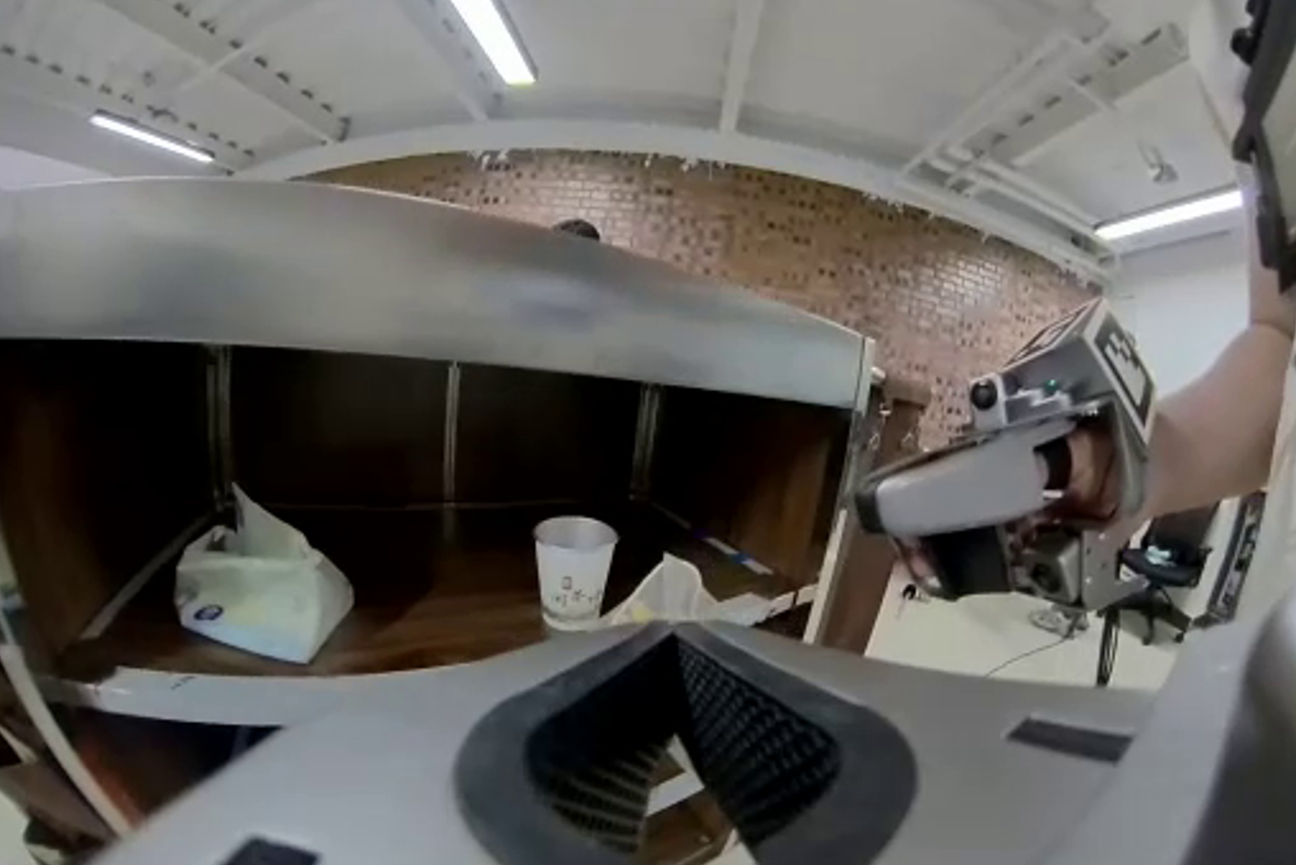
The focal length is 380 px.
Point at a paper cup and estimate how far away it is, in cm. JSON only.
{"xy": [575, 572], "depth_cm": 31.0}
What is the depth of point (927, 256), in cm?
219.0
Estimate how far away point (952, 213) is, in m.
2.10
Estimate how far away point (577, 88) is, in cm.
185.3
